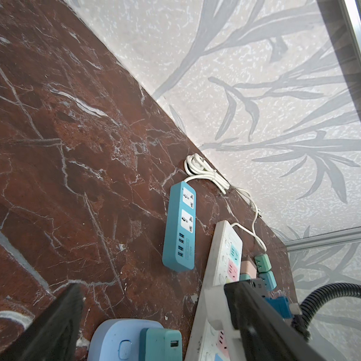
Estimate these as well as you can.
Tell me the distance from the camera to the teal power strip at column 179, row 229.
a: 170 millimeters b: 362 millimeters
b: 362 millimeters
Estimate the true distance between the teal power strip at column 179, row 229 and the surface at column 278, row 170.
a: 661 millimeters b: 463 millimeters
b: 463 millimeters
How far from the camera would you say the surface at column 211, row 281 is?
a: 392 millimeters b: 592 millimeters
a: 392 millimeters
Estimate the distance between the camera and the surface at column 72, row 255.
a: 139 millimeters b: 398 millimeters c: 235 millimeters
c: 235 millimeters
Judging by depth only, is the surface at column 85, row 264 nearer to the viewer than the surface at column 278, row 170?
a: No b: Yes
b: Yes
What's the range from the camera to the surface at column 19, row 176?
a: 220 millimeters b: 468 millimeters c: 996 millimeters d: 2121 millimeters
a: 220 millimeters
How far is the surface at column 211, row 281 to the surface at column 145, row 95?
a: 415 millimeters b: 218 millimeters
a: 415 millimeters
